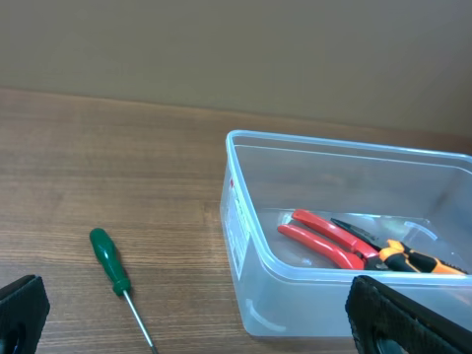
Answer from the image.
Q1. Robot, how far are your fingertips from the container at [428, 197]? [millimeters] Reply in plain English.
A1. About 427 millimetres straight-line.

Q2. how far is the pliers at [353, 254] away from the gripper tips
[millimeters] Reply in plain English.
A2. Looks like 278 millimetres.

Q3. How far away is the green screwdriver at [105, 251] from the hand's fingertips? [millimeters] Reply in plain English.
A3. That's about 210 millimetres.

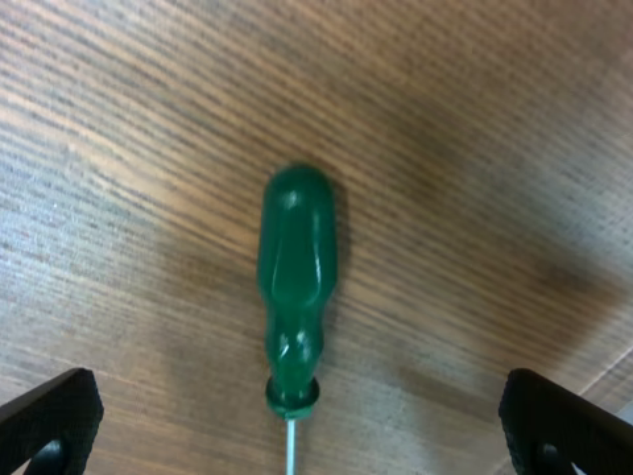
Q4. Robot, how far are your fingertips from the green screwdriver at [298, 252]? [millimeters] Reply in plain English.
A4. About 31 millimetres straight-line.

